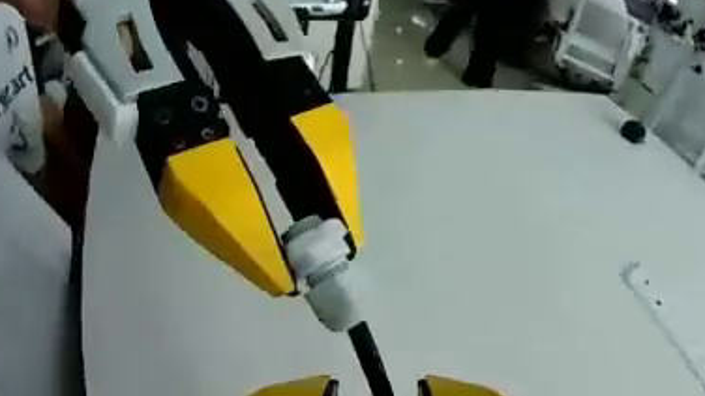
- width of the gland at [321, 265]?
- 0.016 m.
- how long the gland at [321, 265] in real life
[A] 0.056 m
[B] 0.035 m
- [B]
